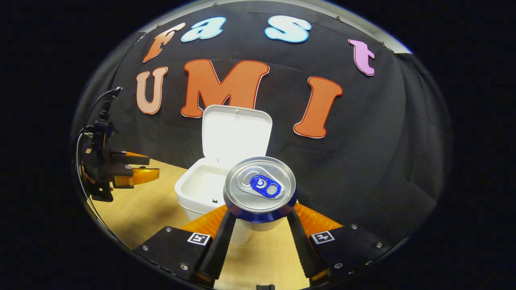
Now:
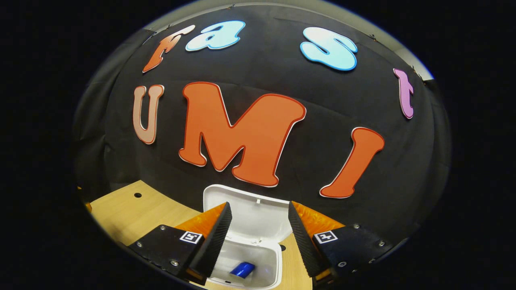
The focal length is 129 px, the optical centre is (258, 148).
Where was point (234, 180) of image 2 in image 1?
hidden
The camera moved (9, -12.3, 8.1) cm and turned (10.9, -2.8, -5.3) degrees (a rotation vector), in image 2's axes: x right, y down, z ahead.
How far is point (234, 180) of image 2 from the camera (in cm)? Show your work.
In image 1: hidden, so can't triangulate
Depth by eye ≈ 35.3 cm
